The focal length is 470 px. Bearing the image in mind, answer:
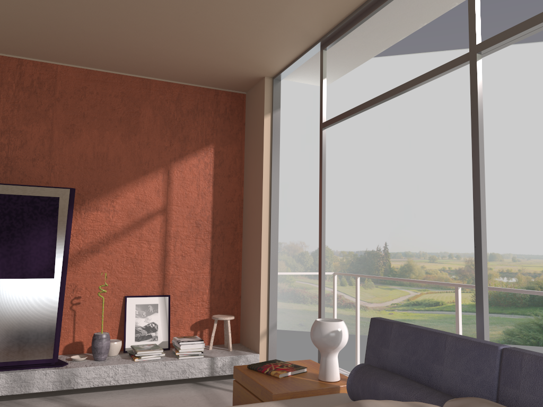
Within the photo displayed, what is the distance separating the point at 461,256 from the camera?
65.7 ft

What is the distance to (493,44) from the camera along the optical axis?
94.8 inches

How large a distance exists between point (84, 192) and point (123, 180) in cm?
40

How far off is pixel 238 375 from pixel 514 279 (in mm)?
19456

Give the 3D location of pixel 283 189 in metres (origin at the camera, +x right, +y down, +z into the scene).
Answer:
(0.60, -0.67, 22.47)

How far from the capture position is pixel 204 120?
5.32 m

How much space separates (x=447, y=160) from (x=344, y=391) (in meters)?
19.6

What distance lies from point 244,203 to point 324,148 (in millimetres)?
1581

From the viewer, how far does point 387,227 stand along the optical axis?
68.8 ft

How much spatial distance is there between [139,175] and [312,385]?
314 cm

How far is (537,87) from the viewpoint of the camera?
19.9 metres

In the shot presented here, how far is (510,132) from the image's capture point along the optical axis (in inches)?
786

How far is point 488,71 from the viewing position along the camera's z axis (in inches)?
806

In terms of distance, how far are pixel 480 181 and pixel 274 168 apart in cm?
273

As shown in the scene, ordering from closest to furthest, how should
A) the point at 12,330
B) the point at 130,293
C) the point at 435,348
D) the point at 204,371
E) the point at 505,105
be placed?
the point at 435,348 → the point at 12,330 → the point at 204,371 → the point at 130,293 → the point at 505,105

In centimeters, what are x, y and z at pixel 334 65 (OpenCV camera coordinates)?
(63, -138, 469)

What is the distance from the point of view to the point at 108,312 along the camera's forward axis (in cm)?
474

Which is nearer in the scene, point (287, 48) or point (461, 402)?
point (461, 402)

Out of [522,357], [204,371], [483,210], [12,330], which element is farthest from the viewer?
[204,371]

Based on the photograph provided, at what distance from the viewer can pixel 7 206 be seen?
13.5 ft

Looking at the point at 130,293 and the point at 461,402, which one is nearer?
the point at 461,402

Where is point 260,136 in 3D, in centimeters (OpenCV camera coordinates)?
(-12, -71, 504)

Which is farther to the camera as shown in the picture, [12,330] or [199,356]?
[199,356]
